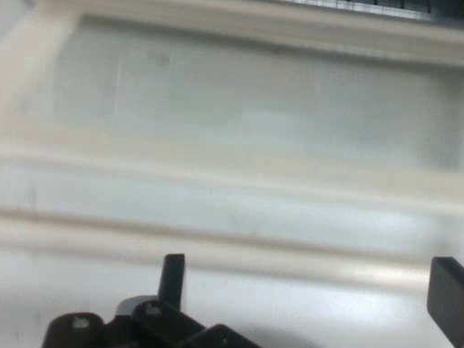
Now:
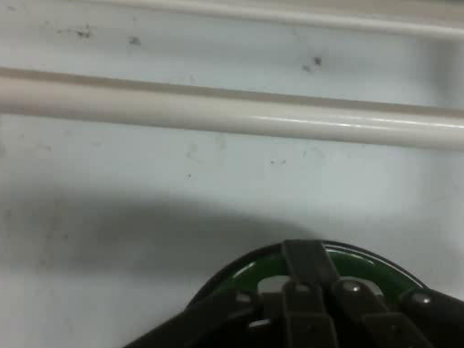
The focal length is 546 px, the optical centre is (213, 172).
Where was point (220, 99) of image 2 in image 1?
[238, 247]
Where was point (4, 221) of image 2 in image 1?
[36, 323]
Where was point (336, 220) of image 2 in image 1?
[342, 334]
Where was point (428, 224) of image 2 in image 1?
[429, 341]
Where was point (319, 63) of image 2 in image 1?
hidden
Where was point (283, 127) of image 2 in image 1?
[292, 274]
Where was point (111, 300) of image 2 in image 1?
out of view
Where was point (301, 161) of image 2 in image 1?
hidden
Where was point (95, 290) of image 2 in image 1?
out of view
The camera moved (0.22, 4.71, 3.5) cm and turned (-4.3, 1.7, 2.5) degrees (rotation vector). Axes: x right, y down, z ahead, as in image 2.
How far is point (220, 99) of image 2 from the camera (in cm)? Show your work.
In image 1: (238, 247)
Lens distortion: small
Corrected for the turn = (238, 247) rotated by (4.3, -1.7, -2.5) degrees = (224, 205)
Disparity in y = 205 - 99 = 106 px
Pixels from centre = 205 - 172 = 33 px
Depth = (focal length * move down - pixels from centre * move ahead) / disparity = (546 * 4.71 - 33 * 3.5) / 106 = (2571.66 - 115.5) / 106 = 2456.16 / 106 = 23.2 cm
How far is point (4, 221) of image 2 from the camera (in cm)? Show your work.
In image 1: (36, 323)
Lens distortion: small
Corrected for the turn = (36, 323) rotated by (4.3, -1.7, -2.5) degrees = (27, 289)
Disparity in y = 289 - 221 = 68 px
Pixels from centre = 289 - 172 = 117 px
Depth = (focal length * move down - pixels from centre * move ahead) / disparity = (546 * 4.71 - 117 * 3.5) / 68 = (2571.66 - 409.5) / 68 = 2162.16 / 68 = 31.8 cm
